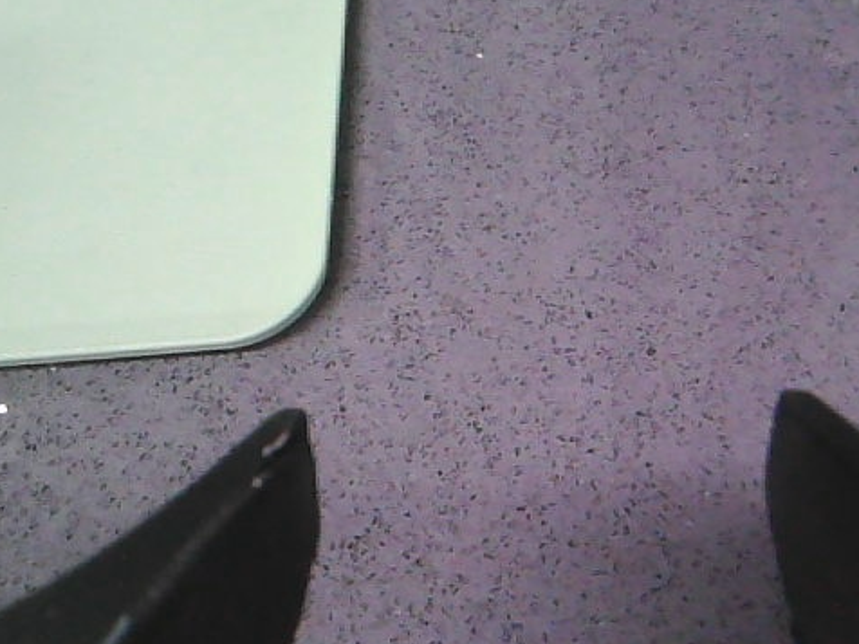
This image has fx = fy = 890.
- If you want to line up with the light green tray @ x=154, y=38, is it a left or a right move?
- Left
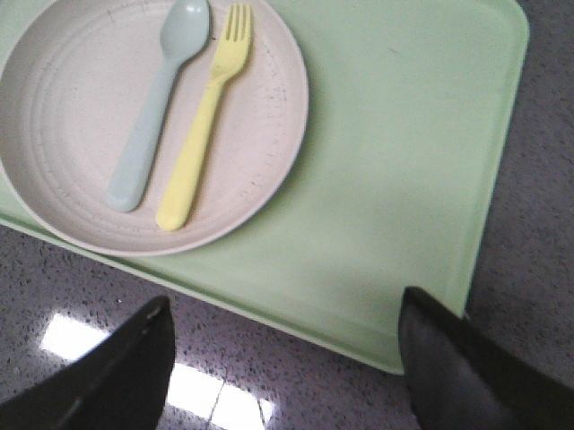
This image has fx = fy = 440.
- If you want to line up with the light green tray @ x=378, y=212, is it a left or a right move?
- Right
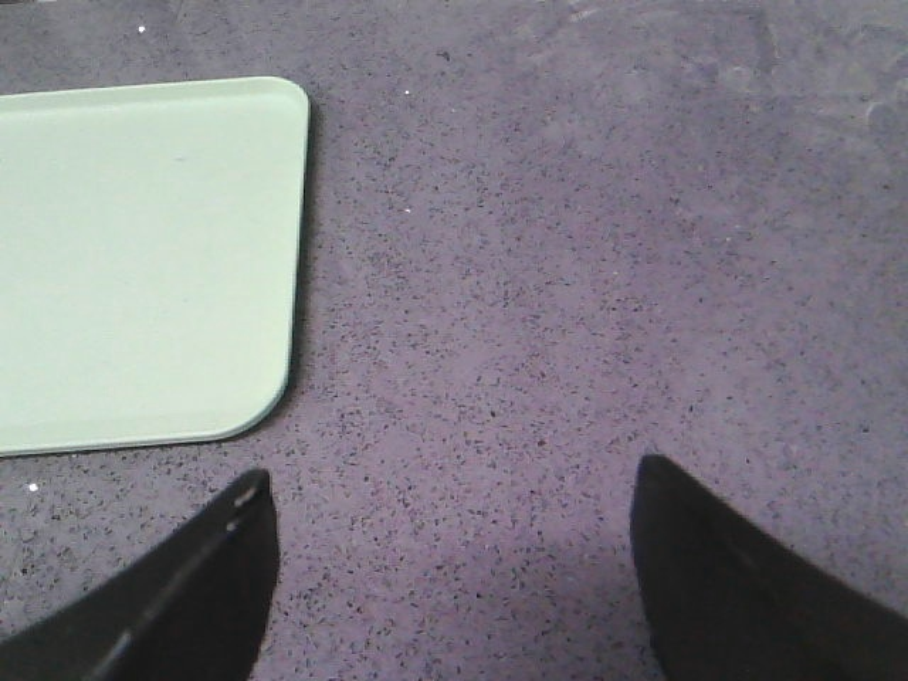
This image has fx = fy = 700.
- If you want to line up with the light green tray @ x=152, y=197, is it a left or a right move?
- Left
